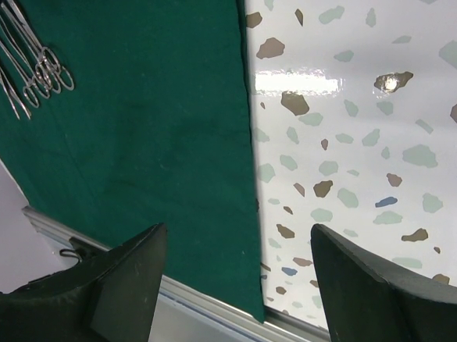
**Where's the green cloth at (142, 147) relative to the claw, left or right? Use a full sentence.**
The green cloth at (142, 147) lies to the gripper's left.

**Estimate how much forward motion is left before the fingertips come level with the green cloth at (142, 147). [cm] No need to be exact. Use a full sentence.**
Counting only the direction the gripper points, the green cloth at (142, 147) is ahead of the jaw tips by 16 centimeters.

